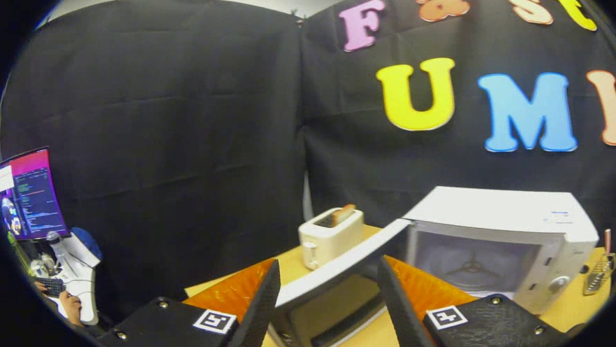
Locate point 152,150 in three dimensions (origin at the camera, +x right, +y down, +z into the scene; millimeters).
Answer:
(-606, -97, 736)

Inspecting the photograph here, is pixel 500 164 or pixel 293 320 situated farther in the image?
pixel 500 164

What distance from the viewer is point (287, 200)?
1141 mm

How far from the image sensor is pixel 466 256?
0.419m

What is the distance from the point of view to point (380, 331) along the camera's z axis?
349mm

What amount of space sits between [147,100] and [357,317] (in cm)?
103.2

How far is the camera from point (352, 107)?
0.999 meters

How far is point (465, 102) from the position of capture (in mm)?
629

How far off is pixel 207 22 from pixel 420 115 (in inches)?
42.64

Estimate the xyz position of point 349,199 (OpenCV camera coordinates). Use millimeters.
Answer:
(199, 146, 1085)

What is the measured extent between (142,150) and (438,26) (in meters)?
1.285

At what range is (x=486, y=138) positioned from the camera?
1.958ft

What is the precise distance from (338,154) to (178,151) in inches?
28.60

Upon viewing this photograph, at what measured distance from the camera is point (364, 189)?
102.1cm

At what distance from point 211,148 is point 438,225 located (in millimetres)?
863

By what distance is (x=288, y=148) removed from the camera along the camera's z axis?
3.695 ft

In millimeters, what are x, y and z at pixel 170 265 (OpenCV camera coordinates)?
(-601, 447, 775)

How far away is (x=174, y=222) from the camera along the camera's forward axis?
802 mm

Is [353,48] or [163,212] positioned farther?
[353,48]

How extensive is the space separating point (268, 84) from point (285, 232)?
2.796ft

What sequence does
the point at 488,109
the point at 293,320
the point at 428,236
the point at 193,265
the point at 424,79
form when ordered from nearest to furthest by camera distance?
the point at 293,320, the point at 428,236, the point at 488,109, the point at 424,79, the point at 193,265

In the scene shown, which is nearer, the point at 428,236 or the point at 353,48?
the point at 428,236

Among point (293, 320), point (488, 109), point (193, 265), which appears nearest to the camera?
point (293, 320)
